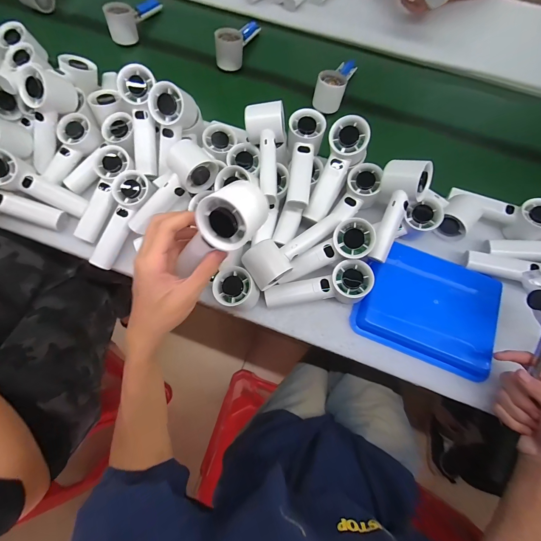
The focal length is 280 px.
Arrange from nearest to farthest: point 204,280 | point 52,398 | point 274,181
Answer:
point 204,280 < point 274,181 < point 52,398

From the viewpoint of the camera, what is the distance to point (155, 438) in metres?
0.336

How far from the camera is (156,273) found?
0.899 ft

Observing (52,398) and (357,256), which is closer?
(357,256)

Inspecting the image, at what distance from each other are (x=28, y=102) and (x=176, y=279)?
1.367 ft

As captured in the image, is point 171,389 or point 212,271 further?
point 171,389

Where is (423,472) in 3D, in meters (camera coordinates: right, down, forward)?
(0.563, 0.744, 1.023)

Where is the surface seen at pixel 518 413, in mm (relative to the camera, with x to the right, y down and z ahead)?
(317, 183, 356)

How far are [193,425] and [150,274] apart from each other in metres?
0.997

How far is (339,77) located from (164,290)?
531 millimetres

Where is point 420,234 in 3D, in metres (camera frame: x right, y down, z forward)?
(0.260, -0.063, 0.482)

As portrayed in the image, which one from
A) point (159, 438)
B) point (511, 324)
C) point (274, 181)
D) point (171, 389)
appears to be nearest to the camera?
point (159, 438)

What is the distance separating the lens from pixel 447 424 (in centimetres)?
101.1

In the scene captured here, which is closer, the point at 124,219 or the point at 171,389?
the point at 124,219

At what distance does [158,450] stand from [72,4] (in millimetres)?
992

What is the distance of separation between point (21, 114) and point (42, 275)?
304 mm

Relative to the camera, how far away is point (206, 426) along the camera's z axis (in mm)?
1071

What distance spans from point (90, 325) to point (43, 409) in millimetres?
177

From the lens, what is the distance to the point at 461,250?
46.0 centimetres

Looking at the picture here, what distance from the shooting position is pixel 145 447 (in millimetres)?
325

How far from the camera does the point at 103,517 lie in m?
0.261

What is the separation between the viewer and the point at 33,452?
36.2cm

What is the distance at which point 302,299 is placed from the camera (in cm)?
40.9
